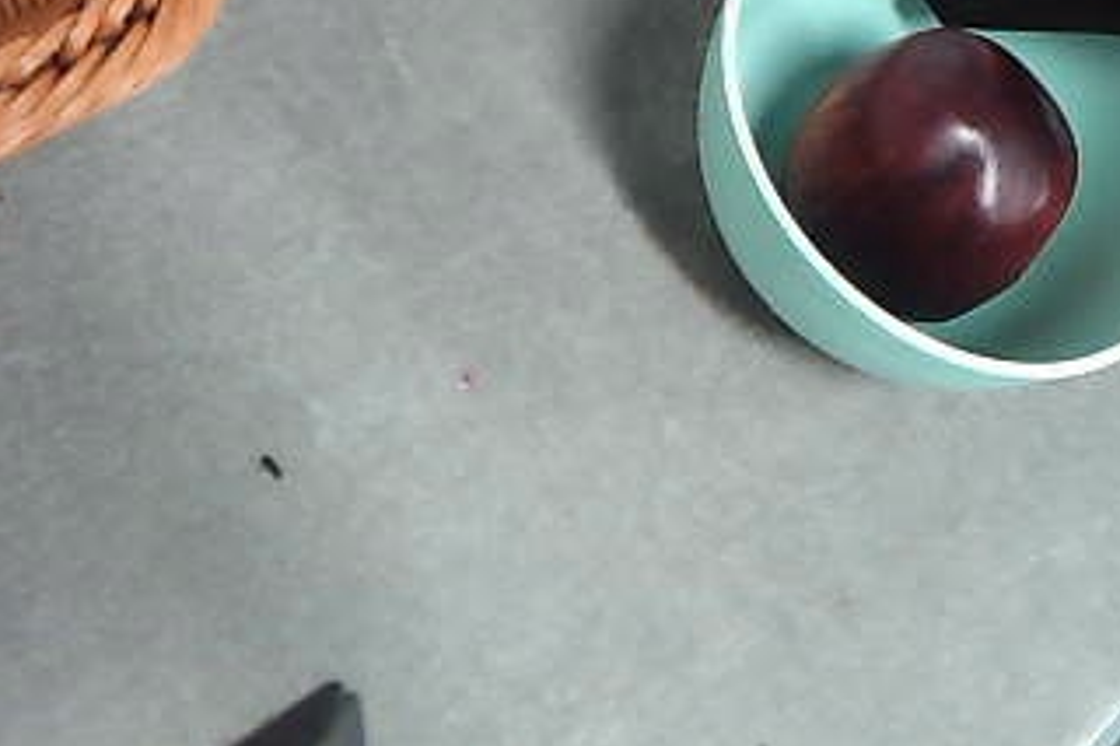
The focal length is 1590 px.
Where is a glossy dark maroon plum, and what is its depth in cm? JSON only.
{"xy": [932, 162], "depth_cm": 33.7}
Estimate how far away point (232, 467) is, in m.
0.301
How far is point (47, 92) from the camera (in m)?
0.248
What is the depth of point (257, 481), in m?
0.302
